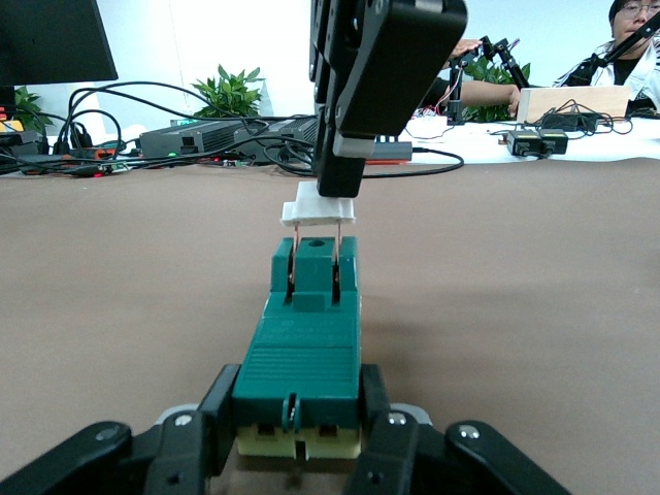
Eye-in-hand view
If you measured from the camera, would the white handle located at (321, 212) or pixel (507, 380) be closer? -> pixel (507, 380)
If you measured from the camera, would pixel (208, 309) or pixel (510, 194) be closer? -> pixel (208, 309)
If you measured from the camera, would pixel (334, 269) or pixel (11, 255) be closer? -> pixel (334, 269)
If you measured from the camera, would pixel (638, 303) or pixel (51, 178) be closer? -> pixel (638, 303)
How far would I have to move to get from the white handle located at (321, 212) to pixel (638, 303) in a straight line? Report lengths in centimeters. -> 18.9 cm
